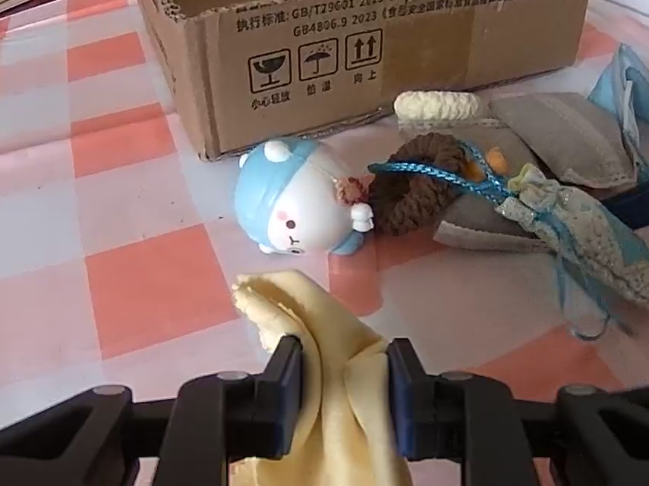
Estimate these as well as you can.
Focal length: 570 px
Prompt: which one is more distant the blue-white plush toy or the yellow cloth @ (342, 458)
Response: the blue-white plush toy

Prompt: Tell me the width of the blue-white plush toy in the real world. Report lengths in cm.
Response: approximately 4.4 centimetres

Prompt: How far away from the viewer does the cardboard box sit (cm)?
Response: approximately 23.2 centimetres

